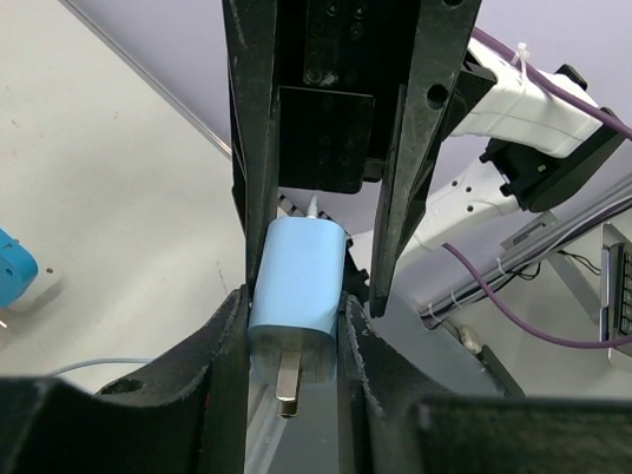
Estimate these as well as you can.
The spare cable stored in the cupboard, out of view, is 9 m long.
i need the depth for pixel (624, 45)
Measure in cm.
approx. 65.0 centimeters

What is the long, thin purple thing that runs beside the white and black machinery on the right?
A cable

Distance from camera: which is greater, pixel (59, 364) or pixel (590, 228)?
pixel (590, 228)

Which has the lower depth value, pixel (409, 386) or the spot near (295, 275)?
pixel (409, 386)

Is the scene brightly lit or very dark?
Brightly lit

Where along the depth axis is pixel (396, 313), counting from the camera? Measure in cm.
approx. 86.4 centimeters

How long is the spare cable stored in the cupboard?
The spare cable in the cupboard is 9 m long.

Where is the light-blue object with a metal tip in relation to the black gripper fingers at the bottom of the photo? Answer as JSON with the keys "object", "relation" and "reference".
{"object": "light-blue object with a metal tip", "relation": "between", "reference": "black gripper fingers"}

